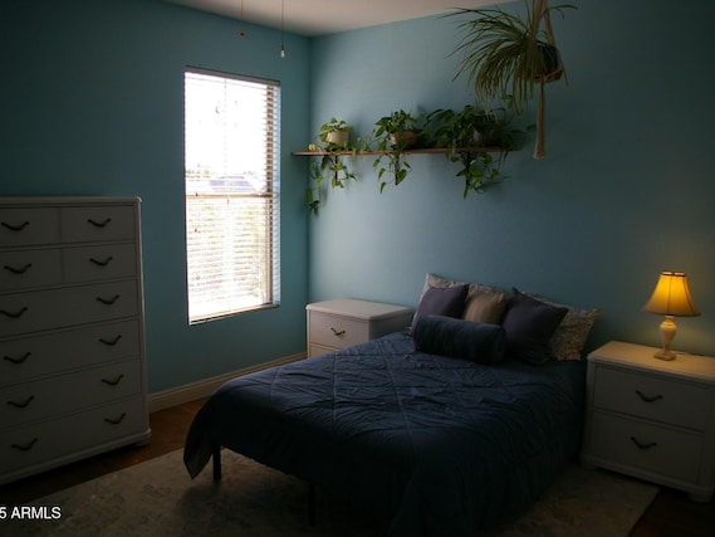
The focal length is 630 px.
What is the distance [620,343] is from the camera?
347 centimetres

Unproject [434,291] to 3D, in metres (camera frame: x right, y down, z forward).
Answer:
(0.49, 0.14, 4.02)

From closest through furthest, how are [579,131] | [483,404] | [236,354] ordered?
[483,404]
[579,131]
[236,354]

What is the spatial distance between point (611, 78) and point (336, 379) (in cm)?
221

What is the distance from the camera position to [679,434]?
3.01 metres

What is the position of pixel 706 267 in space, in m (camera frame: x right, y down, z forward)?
(1.82, -0.01, 3.25)

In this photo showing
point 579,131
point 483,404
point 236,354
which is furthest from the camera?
point 236,354

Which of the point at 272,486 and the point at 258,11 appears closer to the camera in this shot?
the point at 272,486

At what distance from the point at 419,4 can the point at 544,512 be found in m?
2.93

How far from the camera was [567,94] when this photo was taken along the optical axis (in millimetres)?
3606

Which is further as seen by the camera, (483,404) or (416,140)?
(416,140)

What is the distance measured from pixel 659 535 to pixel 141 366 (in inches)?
106

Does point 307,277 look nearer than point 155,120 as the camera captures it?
No

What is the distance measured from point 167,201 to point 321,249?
1341 millimetres

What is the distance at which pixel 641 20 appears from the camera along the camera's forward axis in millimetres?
3327

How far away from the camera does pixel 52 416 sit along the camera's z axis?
3.20m

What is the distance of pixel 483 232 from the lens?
4.06m

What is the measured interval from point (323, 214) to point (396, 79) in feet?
3.84

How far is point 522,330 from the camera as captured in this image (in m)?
3.45

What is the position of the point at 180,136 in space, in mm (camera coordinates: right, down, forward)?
(-1121, -836, 4041)

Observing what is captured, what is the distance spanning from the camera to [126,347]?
3.45 metres

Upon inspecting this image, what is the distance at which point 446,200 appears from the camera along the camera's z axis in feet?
13.8

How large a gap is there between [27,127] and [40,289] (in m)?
0.90
